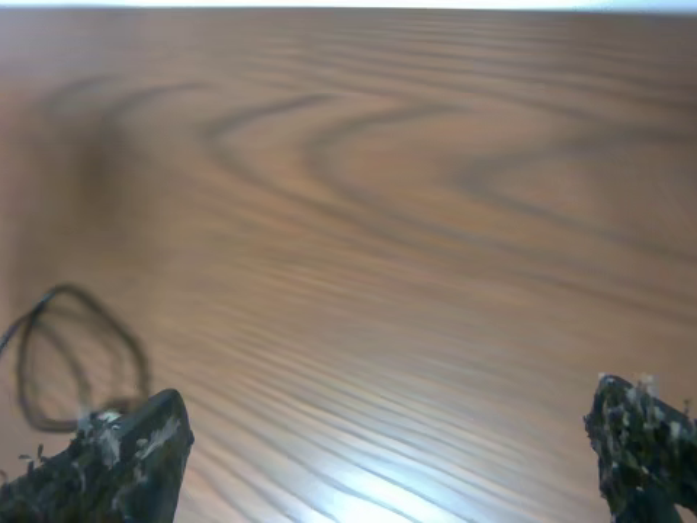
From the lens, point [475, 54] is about 278 millimetres away.
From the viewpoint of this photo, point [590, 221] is 239 millimetres away.
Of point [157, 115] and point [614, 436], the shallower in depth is point [614, 436].
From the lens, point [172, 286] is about 354 millimetres away.
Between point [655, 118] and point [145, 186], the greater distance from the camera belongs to point [145, 186].
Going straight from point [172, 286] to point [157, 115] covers 141 millimetres.
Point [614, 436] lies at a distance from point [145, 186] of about 373 millimetres.
